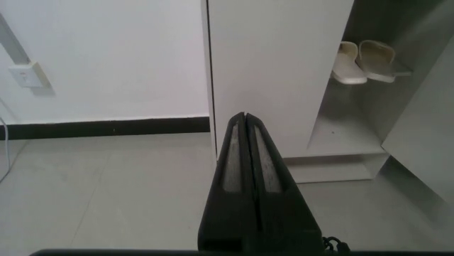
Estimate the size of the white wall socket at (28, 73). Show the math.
Actual size: about 6.8 cm
Opposite edges: (27, 64), (31, 87)
Apparent size = sqrt((31 - 27)^2 + (87 - 64)^2) = 23 px
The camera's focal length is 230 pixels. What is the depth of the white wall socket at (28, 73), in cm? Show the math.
Distance = focal length * actual size / apparent size = 230 * 6.8 / 23 = 68.0 cm
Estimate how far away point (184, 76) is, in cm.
70.4
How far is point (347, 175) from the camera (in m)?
0.693
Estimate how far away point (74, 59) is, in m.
0.652
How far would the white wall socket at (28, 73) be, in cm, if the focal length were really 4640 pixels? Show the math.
Distance = focal length * actual size / apparent size = 4640 * 6.8 / 23 = 1371.8 cm
